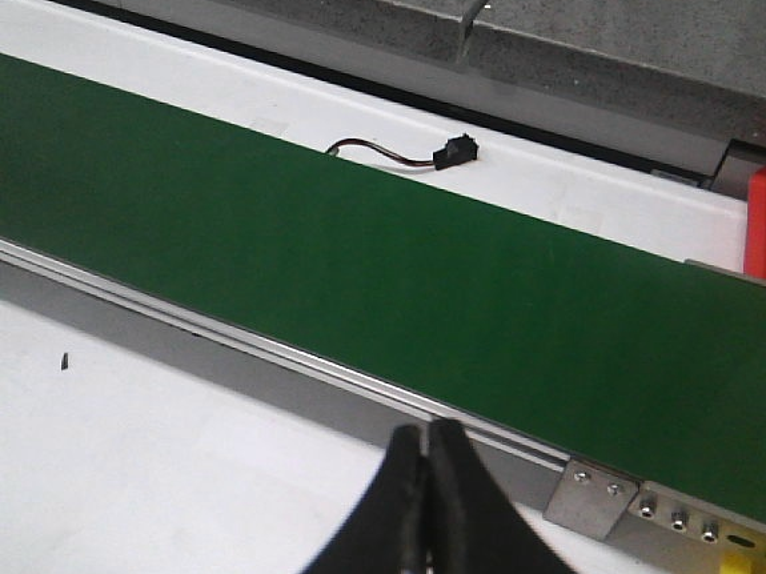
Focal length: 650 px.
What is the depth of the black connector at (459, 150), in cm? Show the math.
True span ≈ 3.9 cm
Edge pixels: (433, 158), (477, 145)
Span in the image = √((477 − 433)² + (158 − 145)²) = 46 px
Distance = focal length × true span ÷ span in the image = 650 × 3.9 ÷ 46 = 55.1 cm
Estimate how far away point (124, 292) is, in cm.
36.2
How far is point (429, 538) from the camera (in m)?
0.093
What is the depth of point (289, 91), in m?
0.603
